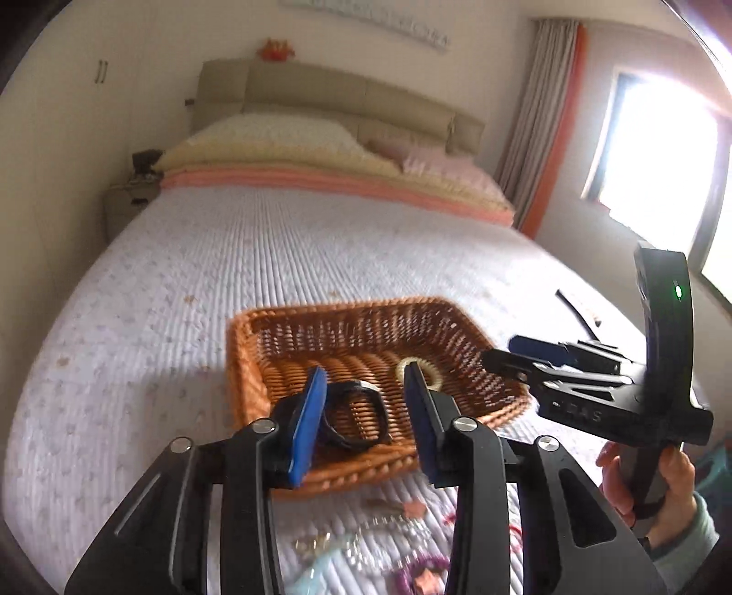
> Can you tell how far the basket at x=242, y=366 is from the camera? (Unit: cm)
21.4 centimeters
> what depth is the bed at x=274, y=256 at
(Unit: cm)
50.9 centimeters
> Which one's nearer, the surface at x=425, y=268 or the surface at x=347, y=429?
The surface at x=347, y=429
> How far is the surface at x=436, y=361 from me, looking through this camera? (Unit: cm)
35.4 centimeters
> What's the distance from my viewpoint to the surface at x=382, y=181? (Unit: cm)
110.3 centimeters
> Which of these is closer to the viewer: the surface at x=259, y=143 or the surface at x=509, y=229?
The surface at x=259, y=143
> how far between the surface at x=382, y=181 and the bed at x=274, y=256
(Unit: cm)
76.7 centimeters
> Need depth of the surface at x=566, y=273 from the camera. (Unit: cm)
104.5 centimeters
